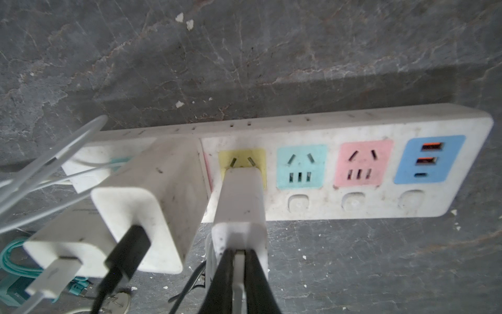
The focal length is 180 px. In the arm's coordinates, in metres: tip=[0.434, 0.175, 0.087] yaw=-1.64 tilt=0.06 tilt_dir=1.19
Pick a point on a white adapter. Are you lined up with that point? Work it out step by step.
White adapter: at (241, 196)
Going straight down, the gripper lands at: (242, 257)
Offset right in the image ≈ -0.003 m
Offset up in the image ≈ 0.026 m
Image right, in the arm's axes = (cos(yaw), sin(yaw)) = (cos(-1.64), sin(-1.64)) = (-0.069, -0.998)
Image up, in the arm's axes = (-sin(yaw), cos(yaw)) = (0.998, -0.069)
Move = offset right · image right + offset up · image up = -0.003 · (-0.069, -0.998) + 0.026 · (0.998, -0.069) = (0.026, 0.001) m
Goal = tip + move = (0.434, 0.175) + (0.026, 0.001) = (0.460, 0.176) m
Length of the move = √(0.026² + 0.001²) = 0.026 m
Lined up (within 0.02 m)? 0.026 ≥ 0.02, so no
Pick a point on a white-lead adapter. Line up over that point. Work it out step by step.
White-lead adapter: at (67, 244)
Going straight down, the gripper lands at: (242, 257)
Offset right in the image ≈ -0.082 m
Offset up in the image ≈ 0.016 m
Image right, in the arm's axes = (cos(yaw), sin(yaw)) = (cos(-1.64), sin(-1.64)) = (-0.069, -0.998)
Image up, in the arm's axes = (-sin(yaw), cos(yaw)) = (0.998, -0.069)
Move = offset right · image right + offset up · image up = -0.082 · (-0.069, -0.998) + 0.016 · (0.998, -0.069) = (0.022, 0.081) m
Goal = tip + move = (0.434, 0.175) + (0.022, 0.081) = (0.456, 0.256) m
Length of the move = √(0.022² + 0.081²) = 0.084 m
Lined up to begin with (within 0.02 m)? 0.084 ≥ 0.02, so no
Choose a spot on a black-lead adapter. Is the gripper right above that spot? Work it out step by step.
Black-lead adapter: at (151, 201)
Going straight down, the gripper lands at: (242, 257)
Offset right in the image ≈ -0.038 m
Offset up in the image ≈ 0.040 m
Image right, in the arm's axes = (cos(yaw), sin(yaw)) = (cos(-1.64), sin(-1.64)) = (-0.069, -0.998)
Image up, in the arm's axes = (-sin(yaw), cos(yaw)) = (0.998, -0.069)
Move = offset right · image right + offset up · image up = -0.038 · (-0.069, -0.998) + 0.040 · (0.998, -0.069) = (0.043, 0.035) m
Goal = tip + move = (0.434, 0.175) + (0.043, 0.035) = (0.477, 0.210) m
Length of the move = √(0.043² + 0.035²) = 0.055 m
Lined up (within 0.02 m)? 0.055 ≥ 0.02, so no
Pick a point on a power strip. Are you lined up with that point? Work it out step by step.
Power strip: at (375, 203)
Going straight down, the gripper lands at: (242, 257)
Offset right in the image ≈ 0.099 m
Offset up in the image ≈ -0.002 m
Image right, in the arm's axes = (cos(yaw), sin(yaw)) = (cos(-1.64), sin(-1.64)) = (-0.069, -0.998)
Image up, in the arm's axes = (-sin(yaw), cos(yaw)) = (0.998, -0.069)
Move = offset right · image right + offset up · image up = 0.099 · (-0.069, -0.998) + (-0.002) · (0.998, -0.069) = (-0.009, -0.099) m
Goal = tip + move = (0.434, 0.175) + (-0.009, -0.099) = (0.425, 0.076) m
Length of the move = √((-0.009)² + (-0.099)²) = 0.099 m
Lined up (within 0.02 m)? 0.099 ≥ 0.02, so no
